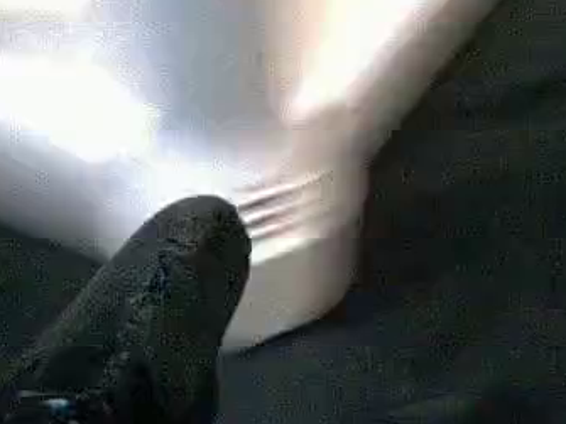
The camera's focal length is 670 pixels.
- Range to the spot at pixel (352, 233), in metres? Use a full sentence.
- In this image, the depth of the spot at pixel (352, 233) is roughly 0.217 metres.
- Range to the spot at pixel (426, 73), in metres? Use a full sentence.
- In this image, the depth of the spot at pixel (426, 73) is roughly 0.284 metres.
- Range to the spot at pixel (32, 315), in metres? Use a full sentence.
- In this image, the depth of the spot at pixel (32, 315) is roughly 0.205 metres.
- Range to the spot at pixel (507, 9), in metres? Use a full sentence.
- In this image, the depth of the spot at pixel (507, 9) is roughly 0.326 metres.
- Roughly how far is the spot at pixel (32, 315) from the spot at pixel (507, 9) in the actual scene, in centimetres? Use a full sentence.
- The direct distance between the spot at pixel (32, 315) and the spot at pixel (507, 9) works out to 25.9 centimetres.
